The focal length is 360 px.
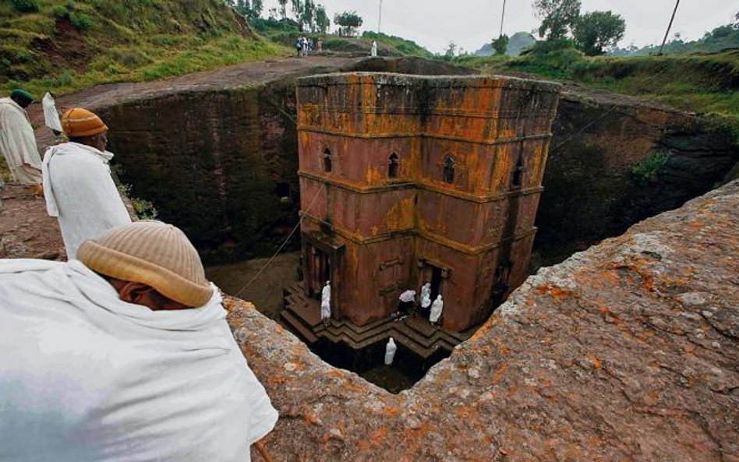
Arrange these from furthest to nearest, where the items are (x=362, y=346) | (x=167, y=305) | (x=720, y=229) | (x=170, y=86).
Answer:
(x=170, y=86) > (x=362, y=346) > (x=720, y=229) > (x=167, y=305)

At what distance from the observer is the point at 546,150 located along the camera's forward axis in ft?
28.4

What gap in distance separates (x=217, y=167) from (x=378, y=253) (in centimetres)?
661

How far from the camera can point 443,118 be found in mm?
7789

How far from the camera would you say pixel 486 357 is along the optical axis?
2.21 meters

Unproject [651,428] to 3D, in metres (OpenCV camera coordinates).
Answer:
(1.35, 0.95, 1.72)

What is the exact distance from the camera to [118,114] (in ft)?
32.3

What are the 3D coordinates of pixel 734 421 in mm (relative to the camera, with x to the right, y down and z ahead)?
(1727, 903, 1698)

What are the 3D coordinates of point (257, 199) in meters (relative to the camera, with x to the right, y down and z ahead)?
(-3.97, -1.13, 12.73)

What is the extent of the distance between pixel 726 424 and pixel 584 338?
0.70 m

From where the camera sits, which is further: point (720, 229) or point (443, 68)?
point (443, 68)

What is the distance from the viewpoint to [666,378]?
194cm

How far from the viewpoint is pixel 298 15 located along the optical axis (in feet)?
141

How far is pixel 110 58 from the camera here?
1416 cm

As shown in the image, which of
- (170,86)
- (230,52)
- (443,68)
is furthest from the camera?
(230,52)

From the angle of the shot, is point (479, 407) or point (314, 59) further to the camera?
point (314, 59)

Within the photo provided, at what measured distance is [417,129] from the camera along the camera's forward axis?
8.20m

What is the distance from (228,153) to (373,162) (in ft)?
20.6

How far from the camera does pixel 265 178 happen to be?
12.7m

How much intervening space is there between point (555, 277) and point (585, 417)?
1261mm

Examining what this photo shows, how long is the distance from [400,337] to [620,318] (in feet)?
22.3

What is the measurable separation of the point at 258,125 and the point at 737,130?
14387 millimetres

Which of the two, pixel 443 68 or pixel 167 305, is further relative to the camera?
pixel 443 68
